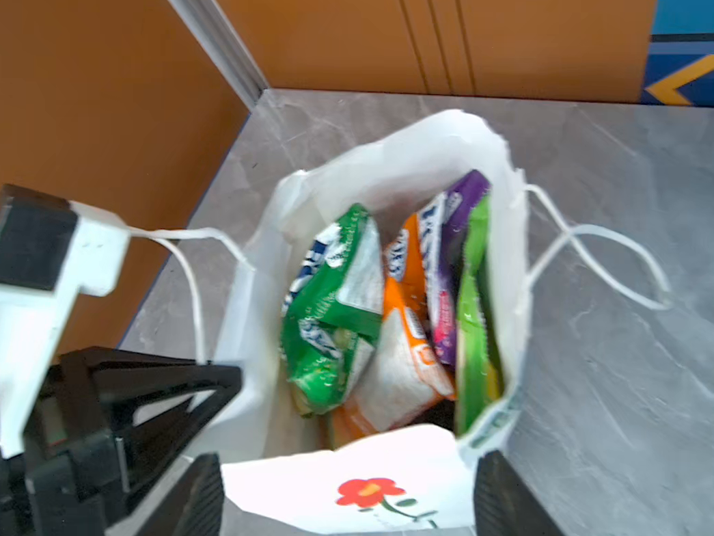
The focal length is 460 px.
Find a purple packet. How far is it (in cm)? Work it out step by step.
Position in the image: (460, 198)
Endpoints: (431, 335), (462, 177)
Apparent span = √((462 - 431)² + (335 - 177)²) = 161 px
Real span ≈ 10.5 cm
Depth = focal length × real span / apparent span = 460 × 10.5 / 161 = 30.0 cm
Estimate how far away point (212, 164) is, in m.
0.815
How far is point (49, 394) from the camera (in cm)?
19.9
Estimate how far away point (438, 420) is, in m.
0.277
